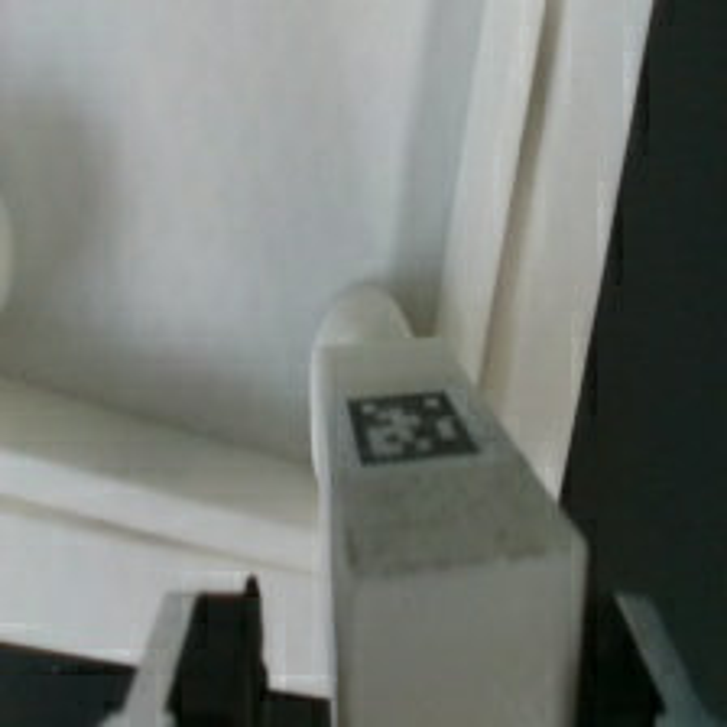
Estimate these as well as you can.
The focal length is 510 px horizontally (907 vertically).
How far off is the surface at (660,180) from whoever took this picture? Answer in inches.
6.4 inches.

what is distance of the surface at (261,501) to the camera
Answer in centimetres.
13.6 centimetres.

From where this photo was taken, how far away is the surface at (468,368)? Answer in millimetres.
134 millimetres.

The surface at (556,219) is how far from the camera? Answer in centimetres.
13.0 centimetres.

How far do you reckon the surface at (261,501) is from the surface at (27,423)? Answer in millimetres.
61 millimetres.

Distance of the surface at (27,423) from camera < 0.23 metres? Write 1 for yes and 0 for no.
1

